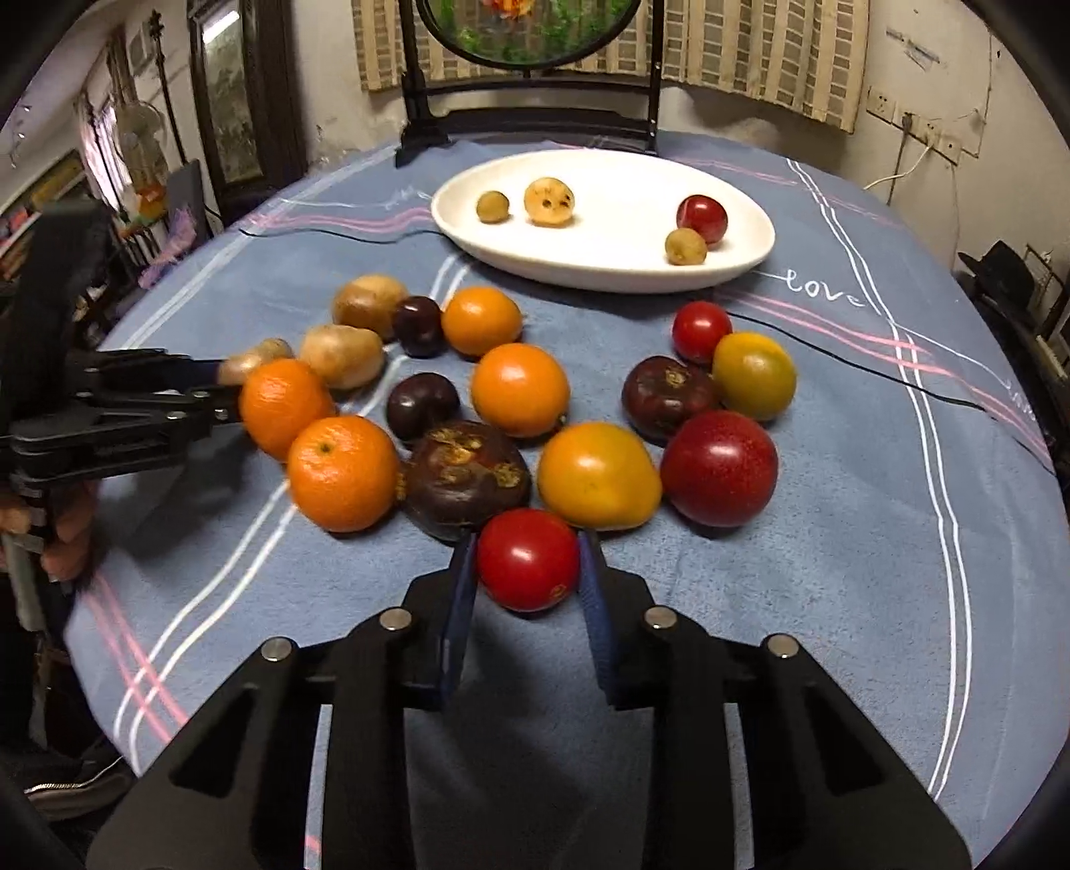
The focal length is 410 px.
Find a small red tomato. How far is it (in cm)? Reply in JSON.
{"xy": [529, 559], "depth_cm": 10.8}
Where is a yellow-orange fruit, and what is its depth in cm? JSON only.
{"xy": [597, 476], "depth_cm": 12.4}
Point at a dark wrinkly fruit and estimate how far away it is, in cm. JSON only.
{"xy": [467, 477], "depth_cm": 13.2}
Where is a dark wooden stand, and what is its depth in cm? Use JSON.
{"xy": [529, 128], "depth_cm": 45.0}
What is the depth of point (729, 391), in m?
0.162
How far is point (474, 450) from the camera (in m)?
0.139
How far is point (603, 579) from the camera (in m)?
0.094
